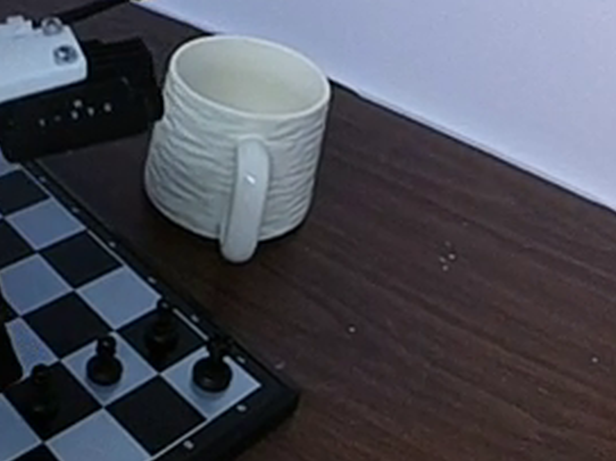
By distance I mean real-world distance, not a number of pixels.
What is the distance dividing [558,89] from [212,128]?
1.009 feet

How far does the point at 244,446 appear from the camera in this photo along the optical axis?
0.330 m

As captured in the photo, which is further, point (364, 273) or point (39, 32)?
point (364, 273)

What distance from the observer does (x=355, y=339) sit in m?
0.403

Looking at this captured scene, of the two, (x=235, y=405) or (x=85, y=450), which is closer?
(x=85, y=450)

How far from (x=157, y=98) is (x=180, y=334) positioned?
0.151m

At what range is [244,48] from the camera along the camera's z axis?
45.2cm

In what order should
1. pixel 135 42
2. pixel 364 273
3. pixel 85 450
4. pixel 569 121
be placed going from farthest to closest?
1. pixel 569 121
2. pixel 364 273
3. pixel 85 450
4. pixel 135 42

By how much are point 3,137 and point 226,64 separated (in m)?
0.249

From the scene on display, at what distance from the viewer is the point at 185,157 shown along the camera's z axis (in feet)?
1.343

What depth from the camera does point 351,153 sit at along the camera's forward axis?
540mm

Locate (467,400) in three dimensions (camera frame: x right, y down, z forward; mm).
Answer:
(83, 88, 387)

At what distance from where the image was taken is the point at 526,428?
382 millimetres

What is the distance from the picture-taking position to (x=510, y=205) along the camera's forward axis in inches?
21.18

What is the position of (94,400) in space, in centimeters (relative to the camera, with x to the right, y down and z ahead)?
(-9.0, 7.3, 31.5)

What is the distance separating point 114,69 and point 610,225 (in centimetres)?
43.6

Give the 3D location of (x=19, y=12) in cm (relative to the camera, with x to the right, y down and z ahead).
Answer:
(-24.1, -18.3, 59.8)

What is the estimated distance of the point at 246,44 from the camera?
45.2 cm

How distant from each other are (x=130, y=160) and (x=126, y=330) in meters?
0.158

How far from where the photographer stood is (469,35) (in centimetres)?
58.0

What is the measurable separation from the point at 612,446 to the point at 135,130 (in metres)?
0.302

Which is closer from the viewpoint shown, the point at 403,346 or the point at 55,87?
the point at 55,87

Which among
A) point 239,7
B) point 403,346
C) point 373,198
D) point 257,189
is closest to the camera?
point 257,189
